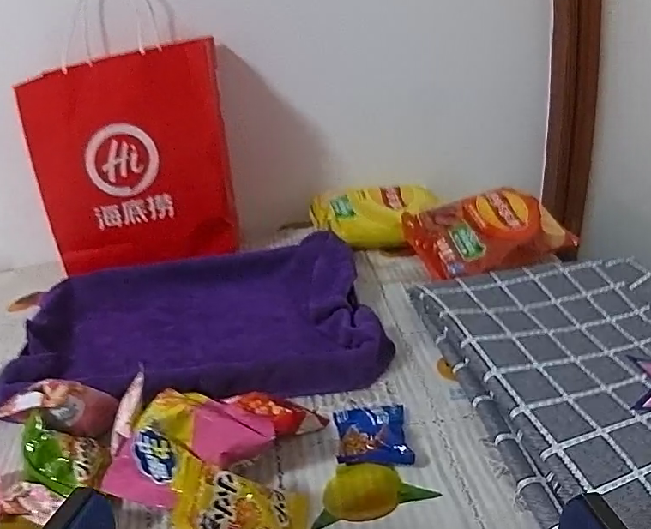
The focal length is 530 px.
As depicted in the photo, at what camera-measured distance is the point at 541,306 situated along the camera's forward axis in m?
0.470

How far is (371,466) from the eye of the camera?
0.345 m

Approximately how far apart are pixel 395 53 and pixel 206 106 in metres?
0.271

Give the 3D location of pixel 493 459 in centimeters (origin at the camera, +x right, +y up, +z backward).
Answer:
(12.0, -13.6, -34.2)

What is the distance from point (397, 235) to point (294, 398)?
0.963 ft

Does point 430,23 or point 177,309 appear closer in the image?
point 177,309

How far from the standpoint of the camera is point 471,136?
0.735 meters

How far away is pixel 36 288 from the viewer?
25.50 inches

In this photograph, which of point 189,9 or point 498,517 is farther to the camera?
point 189,9

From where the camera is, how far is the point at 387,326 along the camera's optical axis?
0.504 m

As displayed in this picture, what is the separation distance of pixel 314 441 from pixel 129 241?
36.4 cm

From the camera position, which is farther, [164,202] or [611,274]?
[164,202]

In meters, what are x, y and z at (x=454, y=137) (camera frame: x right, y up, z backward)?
(0.183, 0.186, -0.732)

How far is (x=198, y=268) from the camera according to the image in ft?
1.908

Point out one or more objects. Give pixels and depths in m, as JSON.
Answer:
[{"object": "purple fabric tray", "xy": [189, 334], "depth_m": 0.506}, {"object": "red paper bag", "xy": [134, 163], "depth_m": 0.566}, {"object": "folded grey checked cloth", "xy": [610, 377], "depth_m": 0.369}]

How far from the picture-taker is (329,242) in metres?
0.567

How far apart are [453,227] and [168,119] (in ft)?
1.101

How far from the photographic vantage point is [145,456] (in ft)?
1.011
